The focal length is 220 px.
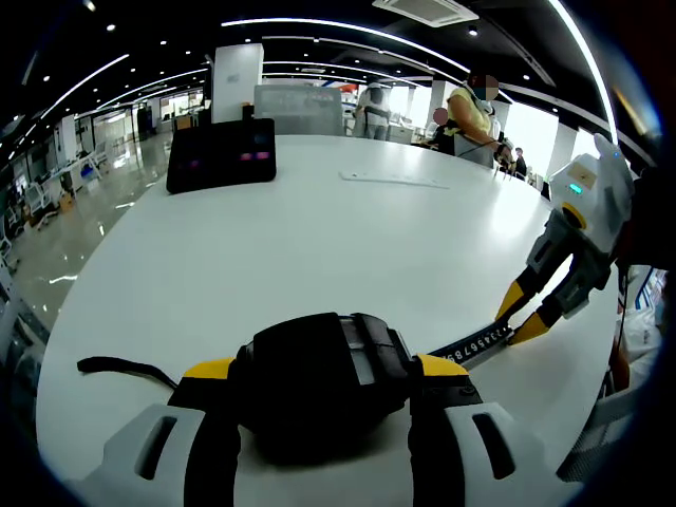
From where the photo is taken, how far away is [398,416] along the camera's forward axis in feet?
0.404

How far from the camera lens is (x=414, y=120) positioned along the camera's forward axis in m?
5.148

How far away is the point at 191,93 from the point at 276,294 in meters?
6.082

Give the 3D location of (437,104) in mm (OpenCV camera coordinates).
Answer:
(2936, -4277, 4591)

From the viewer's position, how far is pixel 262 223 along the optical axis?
29.6 cm

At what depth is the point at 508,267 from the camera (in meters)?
0.279

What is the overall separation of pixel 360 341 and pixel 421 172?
672 mm

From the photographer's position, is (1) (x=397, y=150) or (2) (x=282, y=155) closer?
(2) (x=282, y=155)

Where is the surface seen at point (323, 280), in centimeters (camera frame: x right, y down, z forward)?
(-0.8, 2.3, 22.7)

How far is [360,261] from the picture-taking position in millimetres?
255

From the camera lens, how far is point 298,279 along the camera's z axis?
8.81 inches

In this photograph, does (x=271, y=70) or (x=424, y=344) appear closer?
(x=424, y=344)

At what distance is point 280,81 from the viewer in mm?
4932

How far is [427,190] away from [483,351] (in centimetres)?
42.8

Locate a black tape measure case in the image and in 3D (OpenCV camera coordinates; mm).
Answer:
(323,375), at (-3, 39, 67)

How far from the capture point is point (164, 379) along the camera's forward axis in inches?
4.28
